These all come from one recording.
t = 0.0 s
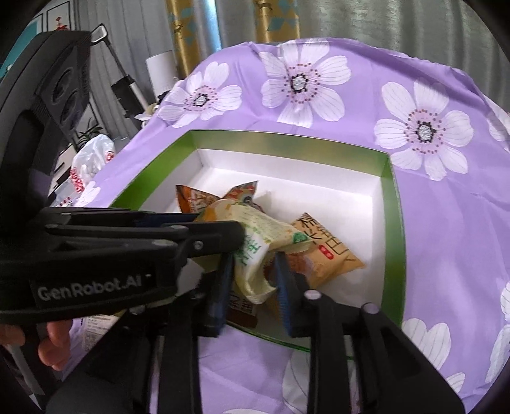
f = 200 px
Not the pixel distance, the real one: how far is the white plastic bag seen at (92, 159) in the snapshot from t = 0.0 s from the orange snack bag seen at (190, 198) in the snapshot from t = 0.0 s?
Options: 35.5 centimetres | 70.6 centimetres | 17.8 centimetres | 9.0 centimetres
70.6 centimetres

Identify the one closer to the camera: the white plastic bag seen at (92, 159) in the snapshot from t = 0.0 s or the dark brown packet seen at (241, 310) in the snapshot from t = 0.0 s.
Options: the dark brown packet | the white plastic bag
the dark brown packet

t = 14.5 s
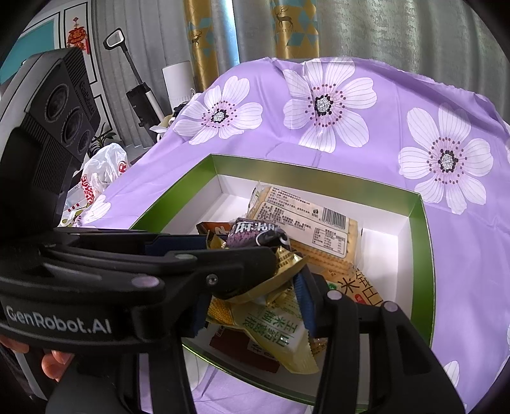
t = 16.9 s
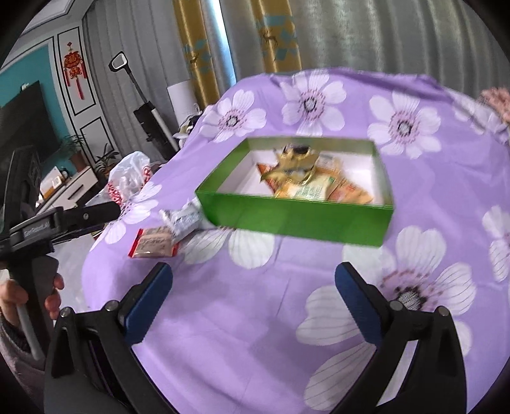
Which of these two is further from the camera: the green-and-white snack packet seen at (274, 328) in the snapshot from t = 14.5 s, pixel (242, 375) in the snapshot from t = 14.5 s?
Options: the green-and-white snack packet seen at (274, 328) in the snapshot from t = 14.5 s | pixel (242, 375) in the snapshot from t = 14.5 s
the green-and-white snack packet seen at (274, 328) in the snapshot from t = 14.5 s

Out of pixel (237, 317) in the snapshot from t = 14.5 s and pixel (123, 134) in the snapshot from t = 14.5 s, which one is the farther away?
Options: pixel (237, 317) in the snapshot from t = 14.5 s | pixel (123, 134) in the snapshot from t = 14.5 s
pixel (123, 134) in the snapshot from t = 14.5 s

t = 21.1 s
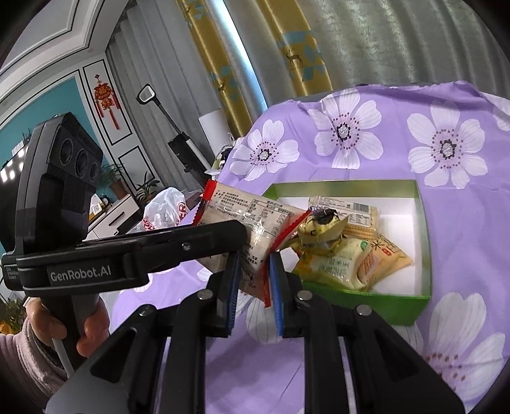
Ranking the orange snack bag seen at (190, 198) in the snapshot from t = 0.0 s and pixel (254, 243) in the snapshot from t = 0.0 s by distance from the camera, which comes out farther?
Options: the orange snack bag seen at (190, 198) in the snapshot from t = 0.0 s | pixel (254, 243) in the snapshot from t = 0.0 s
the orange snack bag seen at (190, 198) in the snapshot from t = 0.0 s

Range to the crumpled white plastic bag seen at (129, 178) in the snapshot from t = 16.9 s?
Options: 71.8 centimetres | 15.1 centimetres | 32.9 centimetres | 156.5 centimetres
71.8 centimetres

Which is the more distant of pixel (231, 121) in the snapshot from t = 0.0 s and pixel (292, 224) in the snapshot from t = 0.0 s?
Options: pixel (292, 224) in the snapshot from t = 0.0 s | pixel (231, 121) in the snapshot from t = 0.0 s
pixel (231, 121) in the snapshot from t = 0.0 s

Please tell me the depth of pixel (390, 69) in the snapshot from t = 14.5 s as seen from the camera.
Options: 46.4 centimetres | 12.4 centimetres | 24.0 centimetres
24.0 centimetres

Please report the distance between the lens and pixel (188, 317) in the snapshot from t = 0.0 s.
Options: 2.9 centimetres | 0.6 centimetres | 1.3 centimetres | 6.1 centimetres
6.1 centimetres

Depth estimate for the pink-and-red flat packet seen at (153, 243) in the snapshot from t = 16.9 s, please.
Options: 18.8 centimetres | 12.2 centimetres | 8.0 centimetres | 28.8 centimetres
28.8 centimetres

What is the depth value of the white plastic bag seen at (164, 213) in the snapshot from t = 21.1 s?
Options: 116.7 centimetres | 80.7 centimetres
80.7 centimetres

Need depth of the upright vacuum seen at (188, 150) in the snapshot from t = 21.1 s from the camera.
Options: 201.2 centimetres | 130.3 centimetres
130.3 centimetres

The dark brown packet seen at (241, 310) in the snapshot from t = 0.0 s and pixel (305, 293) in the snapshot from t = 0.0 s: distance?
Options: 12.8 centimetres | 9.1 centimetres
9.1 centimetres

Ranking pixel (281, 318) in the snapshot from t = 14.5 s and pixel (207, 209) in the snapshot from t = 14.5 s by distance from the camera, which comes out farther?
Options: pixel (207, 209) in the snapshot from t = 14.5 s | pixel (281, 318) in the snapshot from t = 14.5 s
pixel (207, 209) in the snapshot from t = 14.5 s

